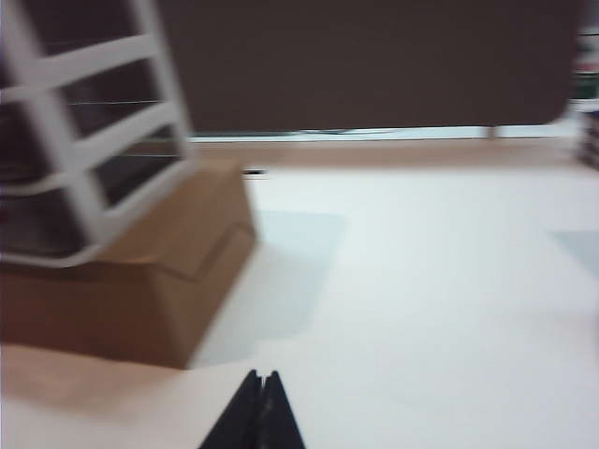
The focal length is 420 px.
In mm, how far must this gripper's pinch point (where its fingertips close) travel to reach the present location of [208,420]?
193

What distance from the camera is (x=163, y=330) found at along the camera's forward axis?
0.928ft

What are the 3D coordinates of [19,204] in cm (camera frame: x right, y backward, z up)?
(-16.3, -24.4, 1.1)

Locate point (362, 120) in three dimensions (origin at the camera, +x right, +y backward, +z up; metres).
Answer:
(0.087, -0.642, 0.155)

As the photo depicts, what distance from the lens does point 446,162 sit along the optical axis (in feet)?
1.860

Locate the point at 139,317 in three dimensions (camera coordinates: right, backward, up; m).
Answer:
(-0.108, -0.280, -0.062)

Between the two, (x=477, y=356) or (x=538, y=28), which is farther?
(x=538, y=28)

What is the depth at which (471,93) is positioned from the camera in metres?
0.591

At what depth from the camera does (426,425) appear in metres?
0.245

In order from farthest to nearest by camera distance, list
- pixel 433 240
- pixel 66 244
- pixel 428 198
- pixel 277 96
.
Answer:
pixel 277 96, pixel 428 198, pixel 433 240, pixel 66 244

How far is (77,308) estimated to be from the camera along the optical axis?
0.289 metres

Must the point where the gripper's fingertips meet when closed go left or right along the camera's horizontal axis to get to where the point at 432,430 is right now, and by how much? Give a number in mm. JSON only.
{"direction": "right", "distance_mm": 81}

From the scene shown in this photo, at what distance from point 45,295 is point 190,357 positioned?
0.106 metres

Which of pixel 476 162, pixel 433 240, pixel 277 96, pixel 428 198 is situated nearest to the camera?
pixel 433 240

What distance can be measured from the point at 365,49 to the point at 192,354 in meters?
0.464

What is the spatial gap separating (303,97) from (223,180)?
0.328m

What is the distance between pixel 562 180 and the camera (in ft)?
1.614

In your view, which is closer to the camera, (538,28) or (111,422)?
(111,422)

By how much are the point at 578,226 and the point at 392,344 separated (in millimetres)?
239

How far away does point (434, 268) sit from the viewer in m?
0.370

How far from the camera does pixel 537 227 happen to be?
1.348 feet

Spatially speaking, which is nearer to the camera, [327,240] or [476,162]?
[327,240]

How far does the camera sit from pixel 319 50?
59.7 centimetres

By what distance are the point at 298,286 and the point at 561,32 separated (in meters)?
0.469

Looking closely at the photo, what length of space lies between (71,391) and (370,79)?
51.4cm

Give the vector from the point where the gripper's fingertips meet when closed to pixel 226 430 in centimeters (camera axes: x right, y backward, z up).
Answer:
(-0.5, 1.7, -0.1)

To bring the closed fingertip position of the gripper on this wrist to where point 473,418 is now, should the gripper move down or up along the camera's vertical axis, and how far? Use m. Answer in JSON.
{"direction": "down", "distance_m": 0.075}
